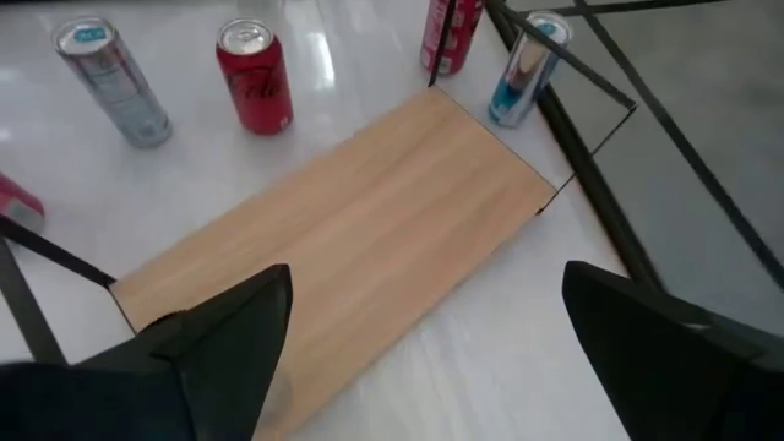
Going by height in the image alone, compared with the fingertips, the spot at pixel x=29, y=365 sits lower.
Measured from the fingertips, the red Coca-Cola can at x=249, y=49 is 36.2cm away.
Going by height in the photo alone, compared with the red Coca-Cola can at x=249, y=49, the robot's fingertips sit lower.
